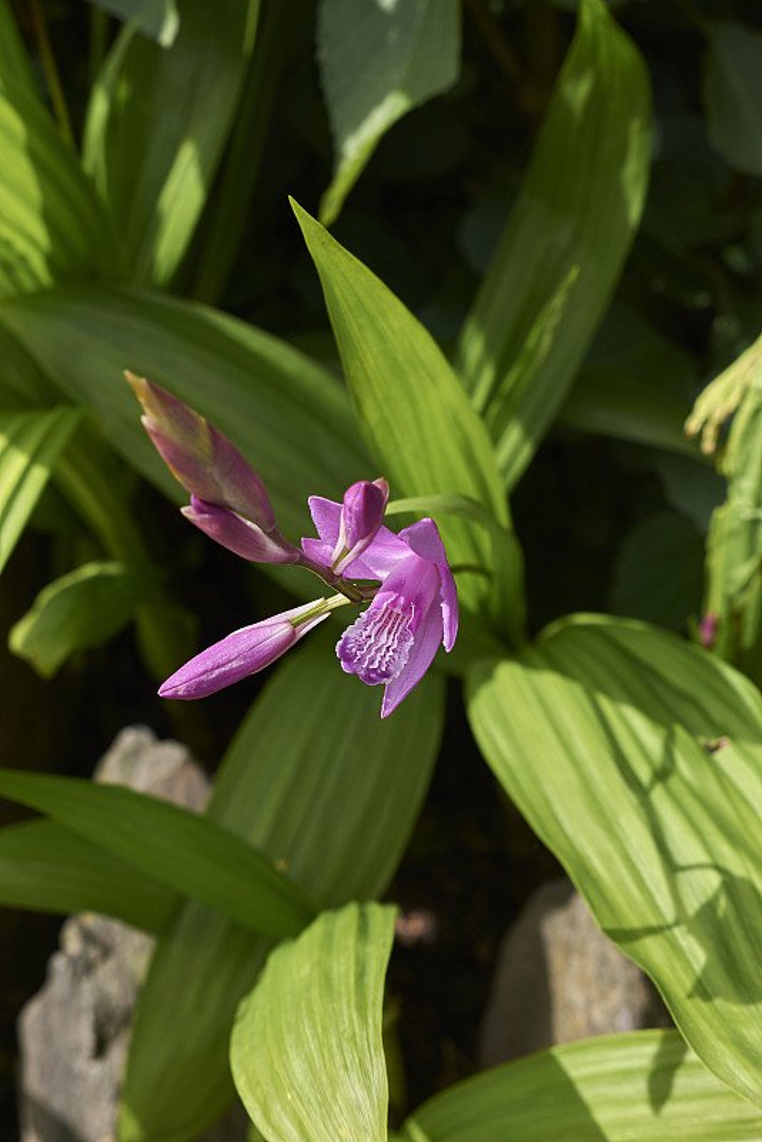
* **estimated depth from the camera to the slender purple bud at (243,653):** 9.5 inches.
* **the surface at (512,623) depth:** 15.1 inches.
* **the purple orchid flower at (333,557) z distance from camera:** 9.8 inches.
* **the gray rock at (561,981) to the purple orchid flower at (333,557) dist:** 8.0 inches.
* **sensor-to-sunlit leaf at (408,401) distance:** 13.3 inches.
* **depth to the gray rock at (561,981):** 16.1 inches.
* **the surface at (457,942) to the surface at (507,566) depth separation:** 5.5 inches.
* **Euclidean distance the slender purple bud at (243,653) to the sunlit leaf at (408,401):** 4.4 inches.
